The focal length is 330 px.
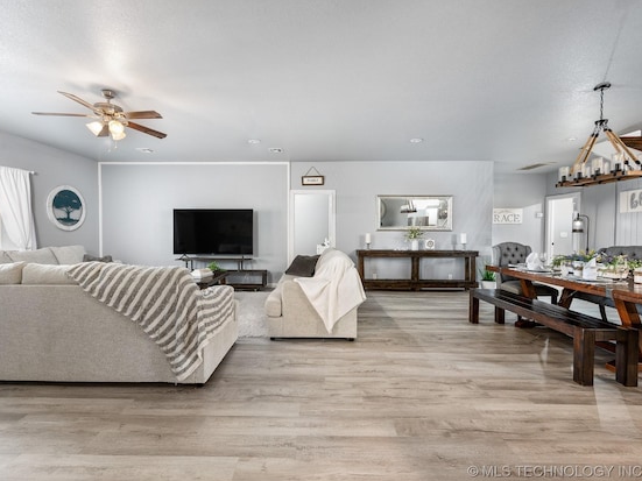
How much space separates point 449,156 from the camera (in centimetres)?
630

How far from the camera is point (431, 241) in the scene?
265 inches

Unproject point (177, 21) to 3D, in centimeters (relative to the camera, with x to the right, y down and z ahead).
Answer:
(-95, -144, 214)

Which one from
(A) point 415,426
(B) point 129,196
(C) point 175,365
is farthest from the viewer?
(B) point 129,196

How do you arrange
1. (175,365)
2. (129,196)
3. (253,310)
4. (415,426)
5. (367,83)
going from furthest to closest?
(129,196)
(253,310)
(367,83)
(175,365)
(415,426)

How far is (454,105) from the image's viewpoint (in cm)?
370

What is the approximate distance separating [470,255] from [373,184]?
2.28 metres

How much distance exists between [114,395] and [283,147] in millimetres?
4238

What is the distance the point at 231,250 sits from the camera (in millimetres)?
6453

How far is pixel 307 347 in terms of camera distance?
3272mm

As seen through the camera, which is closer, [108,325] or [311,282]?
[108,325]

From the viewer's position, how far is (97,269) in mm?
2316

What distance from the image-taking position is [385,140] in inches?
202

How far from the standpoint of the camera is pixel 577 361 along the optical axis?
2.61m

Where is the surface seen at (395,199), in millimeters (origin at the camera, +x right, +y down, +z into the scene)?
(1486, -820, 6725)

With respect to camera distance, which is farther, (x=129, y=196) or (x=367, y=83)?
(x=129, y=196)

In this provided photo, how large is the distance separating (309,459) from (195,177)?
606cm

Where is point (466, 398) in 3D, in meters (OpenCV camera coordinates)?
(0.98, 1.07, 2.30)

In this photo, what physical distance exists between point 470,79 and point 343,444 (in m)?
3.10

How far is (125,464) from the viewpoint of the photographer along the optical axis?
5.22 ft

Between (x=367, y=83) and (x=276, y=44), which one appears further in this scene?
(x=367, y=83)

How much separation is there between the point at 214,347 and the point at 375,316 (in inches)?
97.1

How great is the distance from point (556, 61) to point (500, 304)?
230 centimetres
